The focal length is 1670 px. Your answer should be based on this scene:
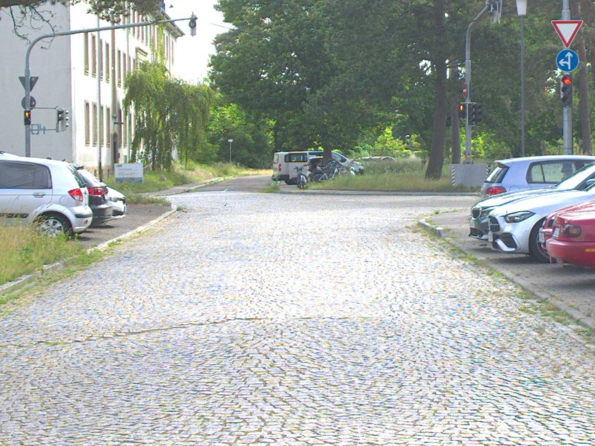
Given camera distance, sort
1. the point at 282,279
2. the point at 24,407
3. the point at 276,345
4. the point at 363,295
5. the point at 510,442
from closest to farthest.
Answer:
the point at 510,442 → the point at 24,407 → the point at 276,345 → the point at 363,295 → the point at 282,279

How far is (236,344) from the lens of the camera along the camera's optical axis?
1317 cm

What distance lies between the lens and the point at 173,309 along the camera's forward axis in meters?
16.6

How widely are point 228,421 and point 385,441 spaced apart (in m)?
1.11

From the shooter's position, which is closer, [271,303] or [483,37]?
[271,303]

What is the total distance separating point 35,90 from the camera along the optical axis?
7687 centimetres

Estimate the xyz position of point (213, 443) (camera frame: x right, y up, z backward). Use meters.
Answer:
(-0.44, -1.13, -8.66)

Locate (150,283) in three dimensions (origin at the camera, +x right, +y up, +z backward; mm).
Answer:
(-1741, -713, -19825)

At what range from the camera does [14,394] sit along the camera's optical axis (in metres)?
10.9

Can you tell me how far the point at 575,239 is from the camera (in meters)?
19.2

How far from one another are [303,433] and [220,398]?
1.29 m

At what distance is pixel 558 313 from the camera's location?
16.7 metres

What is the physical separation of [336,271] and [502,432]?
39.8 feet

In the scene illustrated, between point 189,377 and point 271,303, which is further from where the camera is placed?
point 271,303

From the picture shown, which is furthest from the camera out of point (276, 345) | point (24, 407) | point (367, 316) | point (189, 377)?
point (367, 316)

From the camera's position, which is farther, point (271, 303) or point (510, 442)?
point (271, 303)

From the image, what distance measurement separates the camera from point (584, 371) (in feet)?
39.1

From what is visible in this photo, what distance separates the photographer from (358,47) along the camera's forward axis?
234 feet

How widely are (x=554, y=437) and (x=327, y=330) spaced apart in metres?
5.39

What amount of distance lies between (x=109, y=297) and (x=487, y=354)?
6.29 m

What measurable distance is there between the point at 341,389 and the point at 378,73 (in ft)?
198

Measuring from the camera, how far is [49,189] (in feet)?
92.0

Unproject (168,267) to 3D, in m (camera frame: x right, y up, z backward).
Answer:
(-1.74, -0.60, -22.53)
